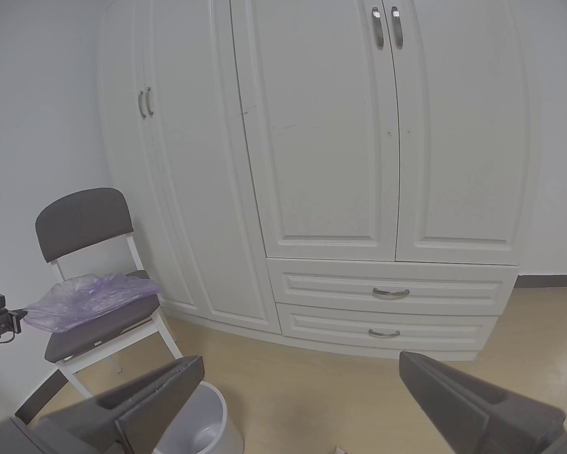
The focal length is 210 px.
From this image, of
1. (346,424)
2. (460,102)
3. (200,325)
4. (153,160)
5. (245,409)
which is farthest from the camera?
(200,325)

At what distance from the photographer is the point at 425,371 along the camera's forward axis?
0.059 meters

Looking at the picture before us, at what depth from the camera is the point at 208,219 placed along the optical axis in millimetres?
719

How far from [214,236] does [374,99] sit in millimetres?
638

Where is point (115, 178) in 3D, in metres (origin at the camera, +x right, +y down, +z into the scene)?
(-0.811, -0.251, 0.861)

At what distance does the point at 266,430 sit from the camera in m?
0.476

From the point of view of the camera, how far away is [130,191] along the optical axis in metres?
0.842

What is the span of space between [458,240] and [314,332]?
0.583 meters

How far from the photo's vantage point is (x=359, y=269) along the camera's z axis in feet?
1.881

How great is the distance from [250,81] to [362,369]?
39.76 inches

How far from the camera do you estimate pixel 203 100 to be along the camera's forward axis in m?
0.577

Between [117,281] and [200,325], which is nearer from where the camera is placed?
[117,281]

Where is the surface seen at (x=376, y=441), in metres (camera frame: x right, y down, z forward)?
(0.265, 0.613, 0.383)

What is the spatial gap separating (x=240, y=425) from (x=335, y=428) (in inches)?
12.18

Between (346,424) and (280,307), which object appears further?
(280,307)

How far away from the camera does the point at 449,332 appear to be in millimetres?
525

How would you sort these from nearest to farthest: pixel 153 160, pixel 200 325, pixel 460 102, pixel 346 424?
pixel 460 102 → pixel 346 424 → pixel 153 160 → pixel 200 325

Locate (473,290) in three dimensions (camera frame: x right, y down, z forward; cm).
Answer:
(55.6, 17.1, 45.3)

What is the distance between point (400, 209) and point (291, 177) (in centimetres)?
29.8

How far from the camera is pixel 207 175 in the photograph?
0.661 m

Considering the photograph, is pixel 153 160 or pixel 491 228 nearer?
pixel 491 228

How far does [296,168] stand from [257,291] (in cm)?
46.1

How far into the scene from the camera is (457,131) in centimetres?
37.7
